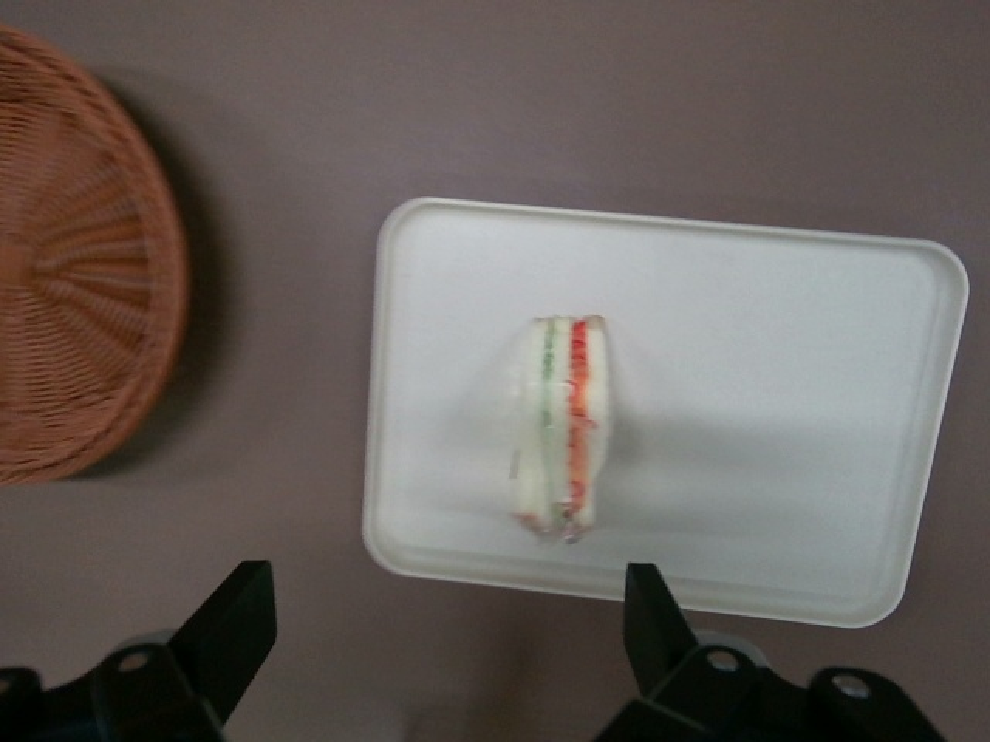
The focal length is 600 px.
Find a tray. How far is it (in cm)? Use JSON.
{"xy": [774, 404], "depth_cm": 40.3}
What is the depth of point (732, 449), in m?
0.410
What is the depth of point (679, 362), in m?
0.404
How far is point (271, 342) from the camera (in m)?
0.425
